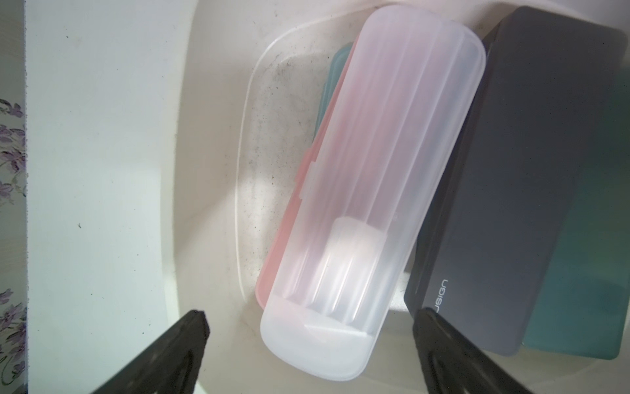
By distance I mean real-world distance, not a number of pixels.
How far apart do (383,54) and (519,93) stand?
0.288 feet

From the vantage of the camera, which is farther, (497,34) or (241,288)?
(241,288)

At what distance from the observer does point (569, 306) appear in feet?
0.503

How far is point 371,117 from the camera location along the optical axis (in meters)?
0.135

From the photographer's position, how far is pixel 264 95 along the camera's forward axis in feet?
0.640

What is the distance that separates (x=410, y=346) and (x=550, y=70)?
0.681ft

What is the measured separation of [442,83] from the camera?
0.129 m

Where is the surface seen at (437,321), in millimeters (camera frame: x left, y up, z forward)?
(-46, -44, 81)

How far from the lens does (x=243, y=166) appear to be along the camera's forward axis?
198 mm

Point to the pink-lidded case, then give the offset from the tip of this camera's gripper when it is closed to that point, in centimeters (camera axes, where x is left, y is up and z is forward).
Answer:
[369,191], offset (-3.5, 5.2, 4.1)

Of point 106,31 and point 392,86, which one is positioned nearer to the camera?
point 392,86

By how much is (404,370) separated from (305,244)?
0.127m

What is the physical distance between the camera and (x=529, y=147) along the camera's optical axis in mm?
136

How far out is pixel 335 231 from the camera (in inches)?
5.49

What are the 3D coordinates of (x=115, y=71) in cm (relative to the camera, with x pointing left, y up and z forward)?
(18.4, 10.8, 20.5)

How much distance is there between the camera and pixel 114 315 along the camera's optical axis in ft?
0.725

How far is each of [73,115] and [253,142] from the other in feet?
0.586
